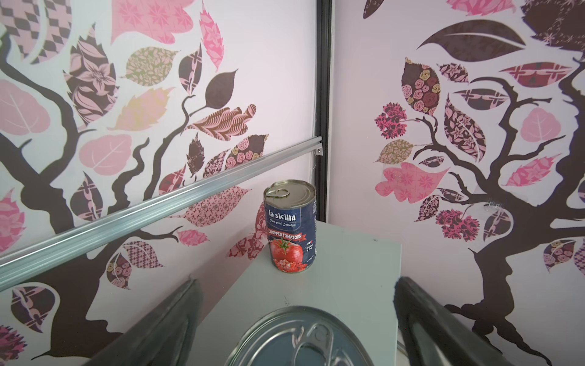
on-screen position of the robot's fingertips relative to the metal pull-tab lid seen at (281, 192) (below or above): below
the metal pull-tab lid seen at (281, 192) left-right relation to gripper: left
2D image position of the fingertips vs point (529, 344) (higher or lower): higher
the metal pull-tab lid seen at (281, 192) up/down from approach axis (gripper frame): down 64 mm
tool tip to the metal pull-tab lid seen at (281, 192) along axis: 188 mm
